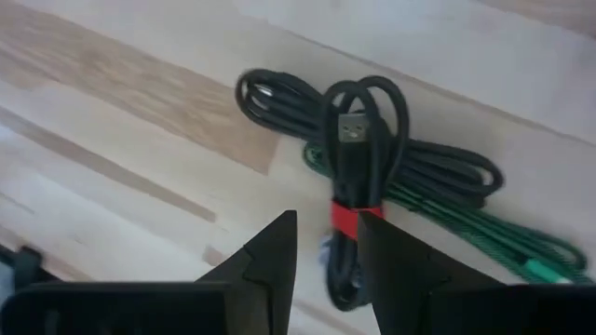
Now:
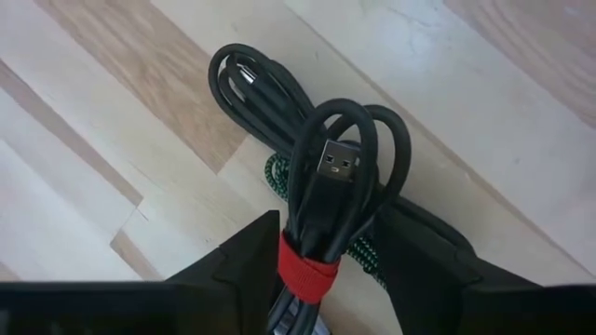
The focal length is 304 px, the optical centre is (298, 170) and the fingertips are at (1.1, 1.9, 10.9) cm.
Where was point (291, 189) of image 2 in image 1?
[326, 161]
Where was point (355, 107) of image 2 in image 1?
[350, 84]
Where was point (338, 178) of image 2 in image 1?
[359, 140]
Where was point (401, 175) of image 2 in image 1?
[405, 121]
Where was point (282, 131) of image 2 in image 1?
[305, 122]
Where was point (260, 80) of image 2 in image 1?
[276, 90]
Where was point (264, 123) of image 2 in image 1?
[289, 121]
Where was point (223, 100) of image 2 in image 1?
[253, 115]
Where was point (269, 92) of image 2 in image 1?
[285, 97]
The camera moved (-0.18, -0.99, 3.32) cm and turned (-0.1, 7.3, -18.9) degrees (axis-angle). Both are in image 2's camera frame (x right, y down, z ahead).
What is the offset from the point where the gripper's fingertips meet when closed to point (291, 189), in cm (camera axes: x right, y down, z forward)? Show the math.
In image 1: (326, 161)
Lens distortion: small
Without the rotation = (326, 161) rotated by (0.1, -7.3, 18.9) degrees = (289, 164)
Shift in y = 164 − 189 = -25 px
Pixels from centre = 164 − 170 = -6 px
Depth = (focal length × move down − pixels from centre × move ahead) ÷ shift = (304 × (-0.99) − (-6) × 3.32) ÷ (-25) = (-300.96 − (-19.92)) ÷ (-25) = -281.04 ÷ (-25) = 11.2 cm
Right of the camera = (x − centre x) × depth ÷ focal length = (291 − 298) × 11.2 ÷ 304 = -0.3 cm
Down from the camera = (y − centre y) × depth ÷ focal length = (189 − 170) × 11.2 ÷ 304 = 0.7 cm
Offset = (right, down, depth) − fingertips = (-0.3, 0.7, 11.2) − (1.1, 1.9, 10.9) = (-1.4, -1.2, 0.3) cm
If I closed now, would that point be between the fingertips? maybe
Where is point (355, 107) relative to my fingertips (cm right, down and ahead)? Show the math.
In image 1: (350, 84)
Lens distortion: small
Without the rotation = (350, 84) rotated by (0.1, -7.3, 18.9) degrees = (336, 100)
Shift in x = 336 − 355 = -19 px
Pixels from centre = 336 − 298 = 38 px
Depth = (focal length × move right − pixels from centre × move ahead) ÷ shift = (304 × (-0.18) − 38 × 3.32) ÷ (-19) = (-54.72 − 126.16) ÷ (-19) = -180.88 ÷ (-19) = 9.5 cm
Right of the camera = (x − centre x) × depth ÷ focal length = (355 − 298) × 9.5 ÷ 304 = 1.8 cm
Down from the camera = (y − centre y) × depth ÷ focal length = (107 − 170) × 9.5 ÷ 304 = -2.0 cm
Offset = (right, down, depth) − fingertips = (1.8, -2.0, 9.5) − (1.1, 1.9, 10.9) = (0.7, -3.9, -1.4) cm
If I closed now, would that point be between the fingertips? no
